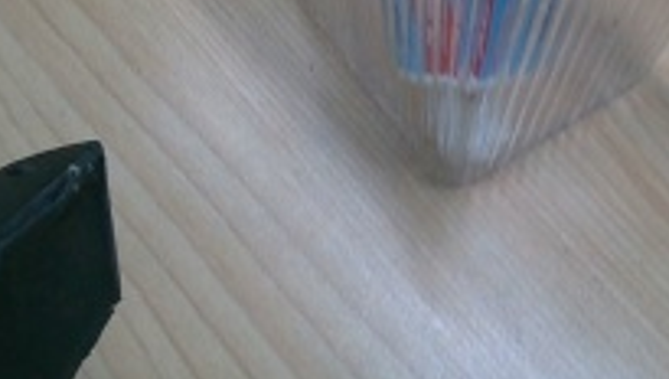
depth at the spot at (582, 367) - 176 millimetres.
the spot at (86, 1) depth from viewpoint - 240 millimetres.
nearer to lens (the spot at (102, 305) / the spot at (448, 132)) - The spot at (102, 305).
